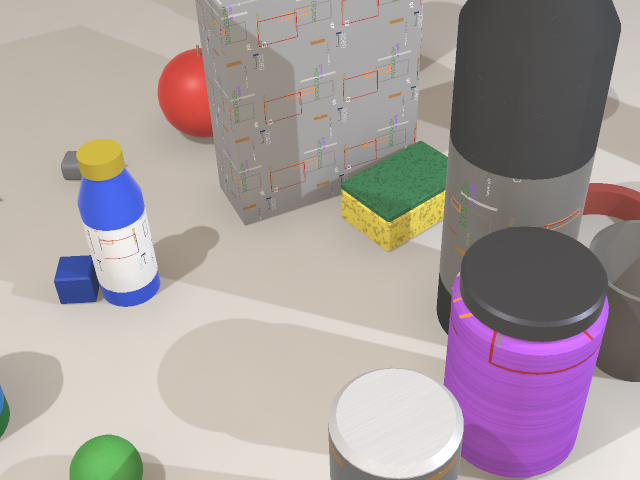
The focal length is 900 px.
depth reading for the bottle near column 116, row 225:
619 millimetres.
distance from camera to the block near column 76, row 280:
657 millimetres.
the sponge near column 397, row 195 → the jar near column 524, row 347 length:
250 millimetres.
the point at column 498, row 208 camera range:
538 millimetres.
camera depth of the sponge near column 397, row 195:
700 millimetres.
